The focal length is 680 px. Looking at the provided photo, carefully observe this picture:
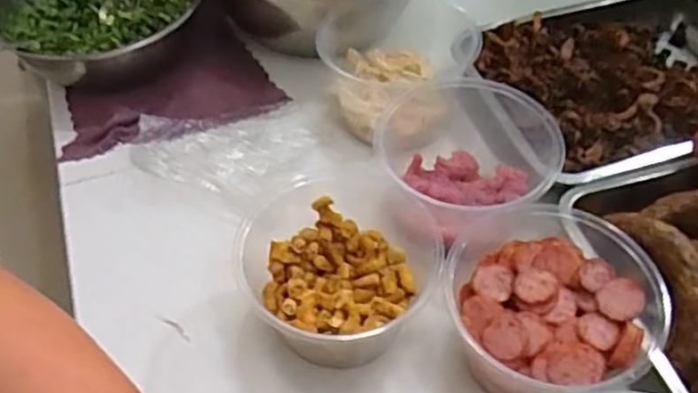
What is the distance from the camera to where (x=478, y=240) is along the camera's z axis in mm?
629

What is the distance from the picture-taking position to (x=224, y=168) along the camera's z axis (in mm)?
719

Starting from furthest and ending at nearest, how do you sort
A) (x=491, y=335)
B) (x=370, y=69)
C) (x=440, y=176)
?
(x=370, y=69) → (x=440, y=176) → (x=491, y=335)

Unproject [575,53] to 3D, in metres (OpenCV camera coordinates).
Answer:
(0.261, -0.165, 0.790)

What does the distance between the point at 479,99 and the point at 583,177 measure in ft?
0.493

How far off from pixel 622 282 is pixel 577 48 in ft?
1.166

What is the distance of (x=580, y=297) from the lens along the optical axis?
1.788 ft

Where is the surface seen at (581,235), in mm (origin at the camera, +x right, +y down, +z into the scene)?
(206, 35, 600)

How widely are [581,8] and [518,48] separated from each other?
122 mm

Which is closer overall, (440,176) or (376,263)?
(376,263)

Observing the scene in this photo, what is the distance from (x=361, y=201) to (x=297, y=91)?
0.184 m

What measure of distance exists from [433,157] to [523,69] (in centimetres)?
15.5

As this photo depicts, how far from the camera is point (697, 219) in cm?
60.3

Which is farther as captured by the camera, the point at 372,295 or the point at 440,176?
the point at 440,176

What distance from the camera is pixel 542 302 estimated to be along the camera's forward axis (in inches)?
21.20

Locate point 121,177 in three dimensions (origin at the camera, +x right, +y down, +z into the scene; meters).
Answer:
(-0.234, -0.019, 0.705)

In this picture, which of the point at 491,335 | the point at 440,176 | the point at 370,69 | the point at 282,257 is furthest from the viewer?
the point at 370,69

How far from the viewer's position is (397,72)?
0.784m

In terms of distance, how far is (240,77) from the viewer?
0.834 m

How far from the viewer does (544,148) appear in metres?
0.705

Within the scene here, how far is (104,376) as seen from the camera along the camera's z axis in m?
0.347

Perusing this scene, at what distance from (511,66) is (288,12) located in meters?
0.263

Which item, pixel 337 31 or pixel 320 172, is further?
pixel 337 31
